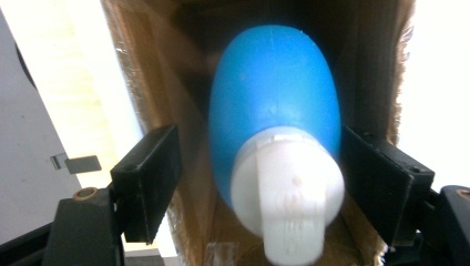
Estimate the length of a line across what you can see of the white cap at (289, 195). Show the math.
Real size ≈ 2.9 cm
Opposite edges: (249, 140), (323, 240)
Size in pixels = √((323 - 249)² + (240 - 140)²) = 124 px
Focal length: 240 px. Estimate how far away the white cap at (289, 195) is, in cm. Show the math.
Distance from the camera = focal length · real size / size in pixels = 240 · 2.9 / 124 = 5.6 cm
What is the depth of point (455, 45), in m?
0.229
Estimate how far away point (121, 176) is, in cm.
6.4
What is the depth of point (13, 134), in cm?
101.9
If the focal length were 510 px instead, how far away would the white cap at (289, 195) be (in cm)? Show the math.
Distance from the camera = focal length · real size / size in pixels = 510 · 2.9 / 124 = 11.9 cm
